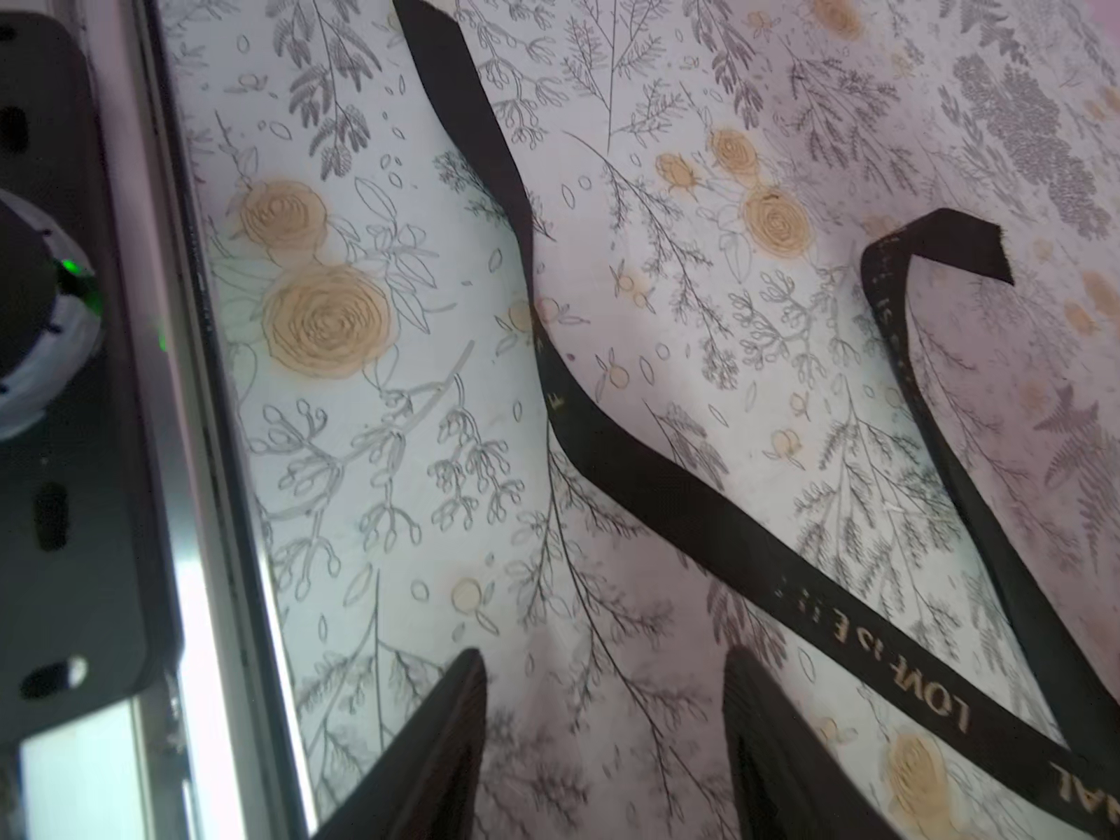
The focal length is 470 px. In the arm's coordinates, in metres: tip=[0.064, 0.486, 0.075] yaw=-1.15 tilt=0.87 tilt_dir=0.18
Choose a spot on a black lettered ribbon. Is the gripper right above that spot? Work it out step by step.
Black lettered ribbon: at (1114, 792)
Going straight down, the gripper lands at: (548, 652)
Offset right in the picture ≈ 0.222 m
Offset up in the picture ≈ -0.051 m
Picture right, in the arm's axes = (cos(yaw), sin(yaw)) = (cos(-1.15), sin(-1.15)) = (0.408, -0.913)
Picture up, in the arm's axes = (-sin(yaw), cos(yaw)) = (0.913, 0.408)
Move = offset right * picture right + offset up * picture up = 0.222 * (0.408, -0.913) + (-0.051) * (0.913, 0.408) = (0.044, -0.223) m
Goal = tip + move = (0.064, 0.486) + (0.044, -0.223) = (0.108, 0.263) m
Distance to move = sqrt(0.044^2 + (-0.223)^2) = 0.227 m
Lined up (within 0.02 m)? 0.227 >= 0.02, so no
